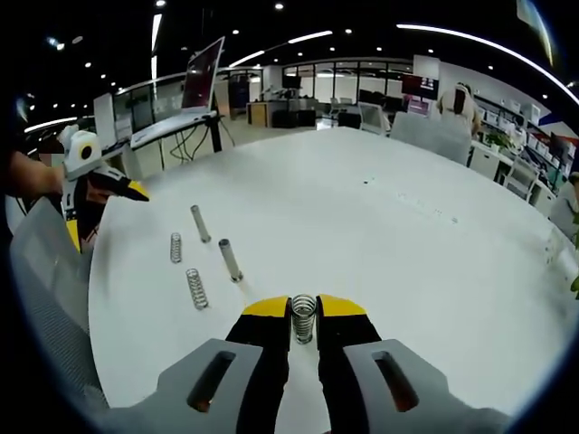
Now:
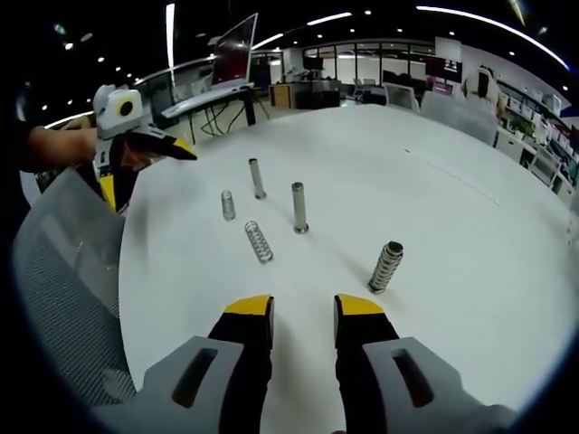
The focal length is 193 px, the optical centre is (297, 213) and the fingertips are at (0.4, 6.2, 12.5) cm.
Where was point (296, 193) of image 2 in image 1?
[224, 249]
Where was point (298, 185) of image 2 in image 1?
[226, 243]
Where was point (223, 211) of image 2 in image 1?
[171, 253]
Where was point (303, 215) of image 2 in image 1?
[235, 268]
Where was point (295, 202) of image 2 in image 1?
[225, 257]
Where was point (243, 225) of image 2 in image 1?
[185, 271]
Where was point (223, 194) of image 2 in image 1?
[172, 236]
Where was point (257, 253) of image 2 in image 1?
[195, 299]
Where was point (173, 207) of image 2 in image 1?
[131, 243]
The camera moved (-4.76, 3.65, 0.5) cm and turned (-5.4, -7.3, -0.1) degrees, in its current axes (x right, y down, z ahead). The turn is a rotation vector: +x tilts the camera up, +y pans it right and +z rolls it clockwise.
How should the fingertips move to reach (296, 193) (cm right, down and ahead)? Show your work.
Same point in image 1: (224, 249)
Lens distortion: too large to triangulate
Depth ≈ 17.9 cm
Right of the camera = (x − centre x) × depth / focal length = (296 − 297) × 17.9 / 193 = -0.1 cm
Down from the camera = (y − centre y) × depth / focal length = (193 − 213) × 17.9 / 193 = -1.9 cm
Offset = (right, down, depth) − fingertips = (-0.1, -1.9, 17.9) − (0.4, 6.2, 12.5) = (-0.5, -8.1, 5.4) cm
Between the fingers? no
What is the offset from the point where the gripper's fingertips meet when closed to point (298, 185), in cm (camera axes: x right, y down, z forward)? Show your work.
Same point in image 1: (226, 243)
Lens distortion: too large to triangulate
Depth ≈ 18.0 cm
Right of the camera = (x − centre x) × depth / focal length = (298 − 297) × 18.0 / 193 = 0.1 cm
Down from the camera = (y − centre y) × depth / focal length = (185 − 213) × 18.0 / 193 = -2.6 cm
Offset = (right, down, depth) − fingertips = (0.1, -2.6, 18.0) − (0.4, 6.2, 12.5) = (-0.3, -8.8, 5.5) cm
Between the fingers? no
